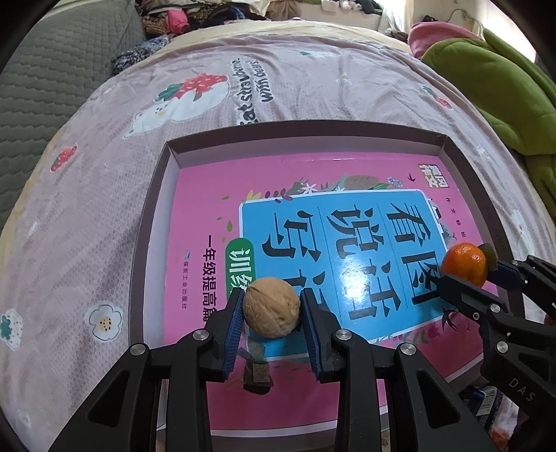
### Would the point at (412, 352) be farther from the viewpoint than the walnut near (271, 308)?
no

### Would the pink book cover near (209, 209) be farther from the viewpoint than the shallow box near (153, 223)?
yes

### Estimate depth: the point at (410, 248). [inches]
5.5 in

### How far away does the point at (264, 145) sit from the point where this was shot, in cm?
17.5 cm

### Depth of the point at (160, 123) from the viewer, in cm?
21.5 cm

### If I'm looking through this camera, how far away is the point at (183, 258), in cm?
14.3 cm

